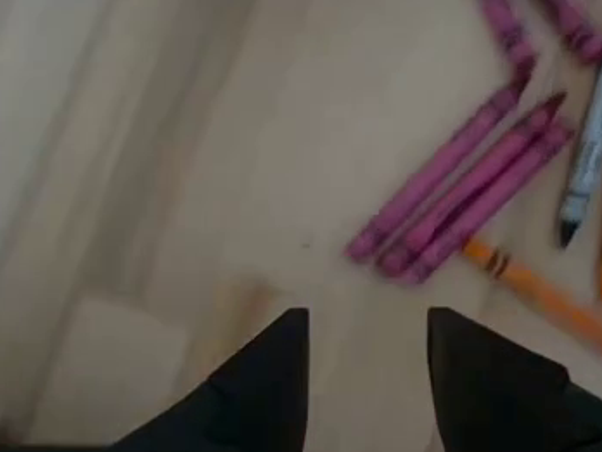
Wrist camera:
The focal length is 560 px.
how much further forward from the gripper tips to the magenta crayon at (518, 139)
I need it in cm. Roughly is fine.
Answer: It's 10 cm.
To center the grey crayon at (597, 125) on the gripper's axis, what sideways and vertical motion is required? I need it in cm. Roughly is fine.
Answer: Shift 8 cm right and 3 cm up.
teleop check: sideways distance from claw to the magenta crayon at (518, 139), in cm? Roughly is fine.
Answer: It comes to 6 cm right.
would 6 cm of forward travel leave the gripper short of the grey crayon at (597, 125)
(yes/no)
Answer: yes
